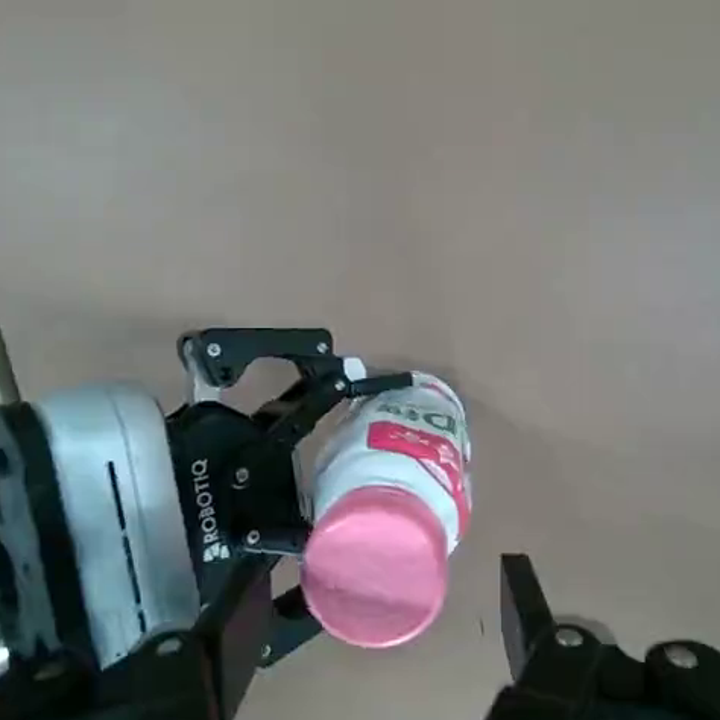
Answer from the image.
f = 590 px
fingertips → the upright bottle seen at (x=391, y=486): 27 millimeters.
